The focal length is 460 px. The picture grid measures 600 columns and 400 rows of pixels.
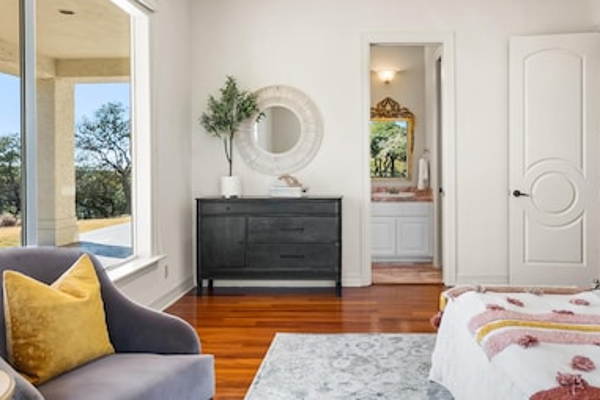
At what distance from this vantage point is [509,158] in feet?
13.3

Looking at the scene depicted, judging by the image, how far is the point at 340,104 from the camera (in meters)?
4.27

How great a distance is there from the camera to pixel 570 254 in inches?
156

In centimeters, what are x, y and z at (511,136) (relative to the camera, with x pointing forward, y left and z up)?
(405, -197, 59)

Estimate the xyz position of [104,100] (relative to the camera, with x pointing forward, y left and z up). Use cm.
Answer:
(321, 131, 68)

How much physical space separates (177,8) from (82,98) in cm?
152

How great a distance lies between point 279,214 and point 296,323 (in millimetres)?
1052

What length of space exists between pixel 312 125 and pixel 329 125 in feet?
0.54

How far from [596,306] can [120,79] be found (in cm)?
325

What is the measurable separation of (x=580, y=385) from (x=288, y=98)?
3.60 m

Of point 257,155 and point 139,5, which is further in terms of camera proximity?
point 257,155

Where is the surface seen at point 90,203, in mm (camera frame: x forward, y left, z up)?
(3062, 1322, -20)

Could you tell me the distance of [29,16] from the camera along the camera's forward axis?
237 centimetres

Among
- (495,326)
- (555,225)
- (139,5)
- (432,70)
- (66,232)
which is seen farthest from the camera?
(432,70)

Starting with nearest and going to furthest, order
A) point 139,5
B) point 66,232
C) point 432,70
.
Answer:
point 66,232 → point 139,5 → point 432,70

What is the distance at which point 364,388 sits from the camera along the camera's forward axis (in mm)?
2326

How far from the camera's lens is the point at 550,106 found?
12.9 ft

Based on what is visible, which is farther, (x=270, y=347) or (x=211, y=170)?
(x=211, y=170)

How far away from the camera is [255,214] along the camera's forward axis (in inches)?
161

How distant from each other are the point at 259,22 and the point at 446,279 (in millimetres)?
3014

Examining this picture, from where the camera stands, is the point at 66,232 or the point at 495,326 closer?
the point at 495,326

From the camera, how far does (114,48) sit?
3.32m

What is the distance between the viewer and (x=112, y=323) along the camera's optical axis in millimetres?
1999
